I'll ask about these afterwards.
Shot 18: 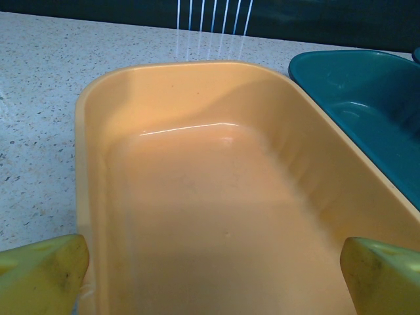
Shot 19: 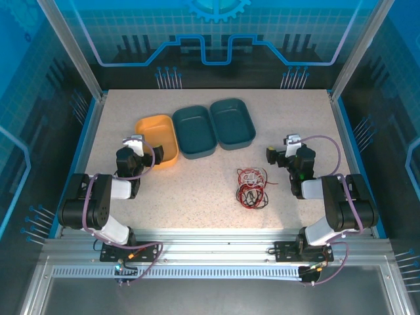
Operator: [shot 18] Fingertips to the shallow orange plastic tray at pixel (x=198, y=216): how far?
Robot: 0.091 m.
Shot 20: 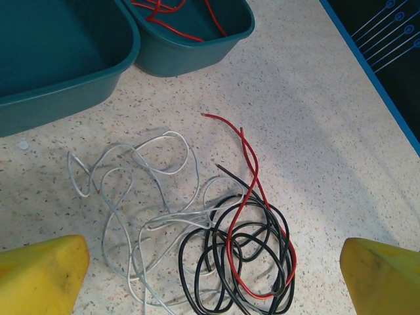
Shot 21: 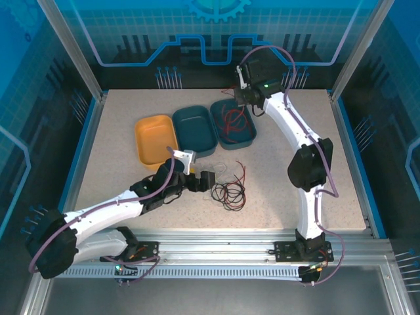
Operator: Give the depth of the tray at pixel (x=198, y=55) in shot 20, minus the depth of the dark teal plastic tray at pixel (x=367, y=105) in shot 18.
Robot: -0.043 m.
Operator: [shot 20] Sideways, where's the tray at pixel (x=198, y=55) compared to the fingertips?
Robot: 0.018 m to the left.
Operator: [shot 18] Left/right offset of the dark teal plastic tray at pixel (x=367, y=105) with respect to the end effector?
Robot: 0.184 m to the right.
